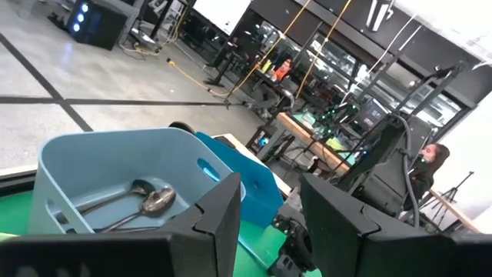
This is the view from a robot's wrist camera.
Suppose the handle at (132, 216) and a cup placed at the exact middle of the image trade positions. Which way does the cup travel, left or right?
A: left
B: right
A
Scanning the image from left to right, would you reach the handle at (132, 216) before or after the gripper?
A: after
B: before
B
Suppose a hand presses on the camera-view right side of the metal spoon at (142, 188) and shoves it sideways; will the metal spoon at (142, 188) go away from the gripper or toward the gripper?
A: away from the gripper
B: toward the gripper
A
